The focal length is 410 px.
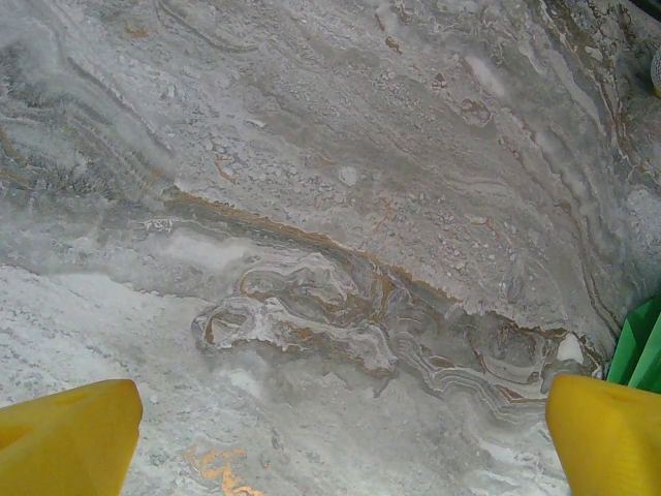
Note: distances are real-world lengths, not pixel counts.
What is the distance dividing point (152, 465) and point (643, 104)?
382mm

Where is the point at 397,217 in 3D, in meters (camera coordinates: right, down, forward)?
(0.034, -0.017, 0.223)

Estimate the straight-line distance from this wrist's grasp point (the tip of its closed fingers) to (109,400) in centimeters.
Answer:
4.9

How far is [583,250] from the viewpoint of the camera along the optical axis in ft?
0.86

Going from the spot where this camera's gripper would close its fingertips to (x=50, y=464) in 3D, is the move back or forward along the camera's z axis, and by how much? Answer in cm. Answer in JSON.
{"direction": "back", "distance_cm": 2.6}

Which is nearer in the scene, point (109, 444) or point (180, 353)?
point (109, 444)

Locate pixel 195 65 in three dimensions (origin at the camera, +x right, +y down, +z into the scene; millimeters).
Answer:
(-68, -88, 195)

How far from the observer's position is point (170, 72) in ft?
0.63

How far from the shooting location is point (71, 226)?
0.570 ft

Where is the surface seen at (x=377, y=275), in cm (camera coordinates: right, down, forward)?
(2.2, 1.4, 21.7)

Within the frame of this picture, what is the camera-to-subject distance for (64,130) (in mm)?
175

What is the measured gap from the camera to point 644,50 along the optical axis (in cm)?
29.6

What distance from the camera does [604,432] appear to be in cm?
7.4

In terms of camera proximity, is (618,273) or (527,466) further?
(618,273)

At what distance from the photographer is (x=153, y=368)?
0.18 meters

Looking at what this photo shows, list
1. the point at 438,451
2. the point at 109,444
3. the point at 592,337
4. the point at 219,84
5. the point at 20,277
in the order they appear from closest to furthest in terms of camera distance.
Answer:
the point at 109,444
the point at 20,277
the point at 219,84
the point at 438,451
the point at 592,337

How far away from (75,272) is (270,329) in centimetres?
8.8

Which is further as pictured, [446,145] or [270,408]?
[446,145]

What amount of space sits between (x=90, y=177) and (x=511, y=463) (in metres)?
0.27

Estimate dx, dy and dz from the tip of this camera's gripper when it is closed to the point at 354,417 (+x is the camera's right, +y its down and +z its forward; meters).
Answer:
(0.009, 0.052, 0.114)

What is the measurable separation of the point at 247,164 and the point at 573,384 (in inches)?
6.45

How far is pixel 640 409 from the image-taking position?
0.234 ft

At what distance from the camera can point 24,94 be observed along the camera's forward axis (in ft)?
0.56

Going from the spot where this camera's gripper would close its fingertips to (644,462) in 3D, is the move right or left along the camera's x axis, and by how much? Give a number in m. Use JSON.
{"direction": "right", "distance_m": 0.049}

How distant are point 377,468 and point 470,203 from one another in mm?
155

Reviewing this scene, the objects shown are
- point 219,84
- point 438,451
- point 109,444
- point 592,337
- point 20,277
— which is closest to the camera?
point 109,444

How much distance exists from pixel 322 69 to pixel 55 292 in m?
0.17
